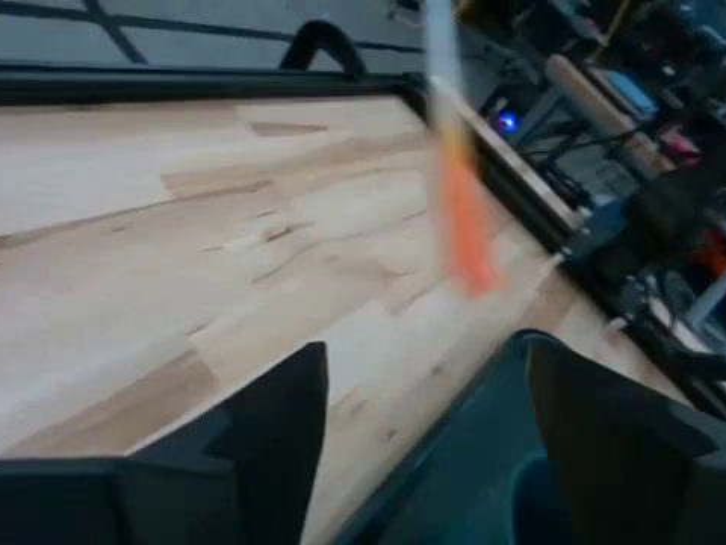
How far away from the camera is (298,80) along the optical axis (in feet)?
1.70

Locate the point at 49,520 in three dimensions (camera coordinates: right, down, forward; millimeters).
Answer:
(-24, 19, 37)

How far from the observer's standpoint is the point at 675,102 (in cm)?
148.9

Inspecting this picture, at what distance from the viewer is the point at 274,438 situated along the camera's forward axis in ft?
0.23

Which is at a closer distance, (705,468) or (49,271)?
(705,468)

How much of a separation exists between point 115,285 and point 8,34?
1759 millimetres

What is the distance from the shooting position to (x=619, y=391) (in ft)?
0.25

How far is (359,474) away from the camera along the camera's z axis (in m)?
0.28

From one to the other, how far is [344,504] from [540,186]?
0.65 metres

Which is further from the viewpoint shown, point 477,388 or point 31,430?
point 477,388

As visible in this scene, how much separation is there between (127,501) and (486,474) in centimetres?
32.9

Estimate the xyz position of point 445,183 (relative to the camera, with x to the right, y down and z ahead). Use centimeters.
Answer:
(9.8, -10.5, 57.9)

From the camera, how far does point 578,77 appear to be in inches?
67.07

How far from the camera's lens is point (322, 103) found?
537mm

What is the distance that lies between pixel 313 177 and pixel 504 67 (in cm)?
467.9

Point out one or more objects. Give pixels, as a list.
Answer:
- handle (462, 227)

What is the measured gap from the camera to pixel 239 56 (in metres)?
2.22

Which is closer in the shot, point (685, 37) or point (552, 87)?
point (552, 87)
